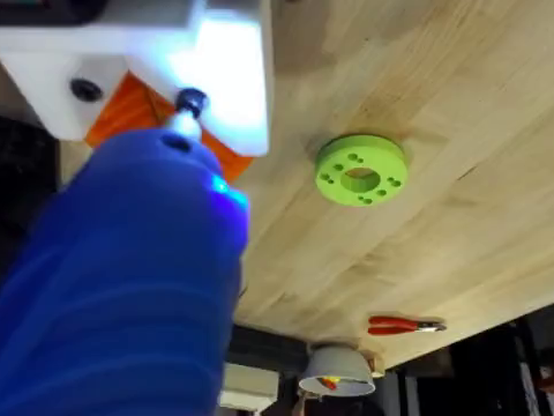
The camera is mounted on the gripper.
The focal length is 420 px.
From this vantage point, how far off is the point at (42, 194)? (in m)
0.461
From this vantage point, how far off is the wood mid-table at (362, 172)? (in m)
0.414
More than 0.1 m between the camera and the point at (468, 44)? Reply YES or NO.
YES
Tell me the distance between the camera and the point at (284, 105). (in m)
0.360
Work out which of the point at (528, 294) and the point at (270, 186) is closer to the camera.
point at (270, 186)
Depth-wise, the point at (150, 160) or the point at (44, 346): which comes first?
point at (44, 346)
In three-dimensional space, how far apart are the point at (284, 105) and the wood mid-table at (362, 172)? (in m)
0.109
